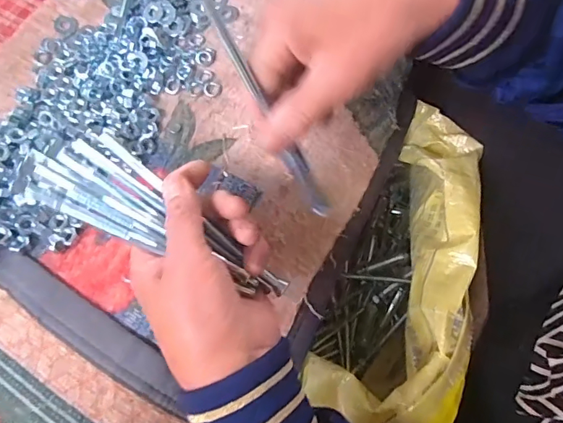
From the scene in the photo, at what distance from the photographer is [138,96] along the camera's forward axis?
375 mm

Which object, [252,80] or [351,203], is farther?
[351,203]

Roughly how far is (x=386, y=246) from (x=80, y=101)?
36.4 centimetres

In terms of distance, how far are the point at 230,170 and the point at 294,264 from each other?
92 millimetres

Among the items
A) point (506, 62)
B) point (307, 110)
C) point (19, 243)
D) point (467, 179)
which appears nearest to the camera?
point (307, 110)

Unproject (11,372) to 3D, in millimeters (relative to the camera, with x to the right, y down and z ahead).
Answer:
(-172, 101, 310)

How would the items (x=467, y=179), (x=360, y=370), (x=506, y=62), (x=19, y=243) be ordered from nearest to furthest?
(x=506, y=62)
(x=19, y=243)
(x=467, y=179)
(x=360, y=370)

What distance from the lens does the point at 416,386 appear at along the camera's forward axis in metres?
0.317

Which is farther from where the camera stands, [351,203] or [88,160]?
[351,203]

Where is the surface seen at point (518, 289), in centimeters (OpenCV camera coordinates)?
(21.8, 7.1, 42.4)

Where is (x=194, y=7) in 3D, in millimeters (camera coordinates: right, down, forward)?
(-77, -181, 401)

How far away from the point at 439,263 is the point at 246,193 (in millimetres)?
156

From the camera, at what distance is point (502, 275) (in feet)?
1.424

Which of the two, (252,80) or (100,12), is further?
(100,12)

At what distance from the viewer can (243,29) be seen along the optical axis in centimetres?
39.8

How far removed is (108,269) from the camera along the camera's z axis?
13.16 inches

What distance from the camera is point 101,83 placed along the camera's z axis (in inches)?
14.79

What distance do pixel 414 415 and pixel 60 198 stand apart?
257 mm

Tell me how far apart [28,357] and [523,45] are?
0.365 meters

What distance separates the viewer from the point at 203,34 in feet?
1.313

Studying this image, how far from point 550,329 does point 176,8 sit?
39.9 cm

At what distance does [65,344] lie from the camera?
1.031 ft

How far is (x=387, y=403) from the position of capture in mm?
316
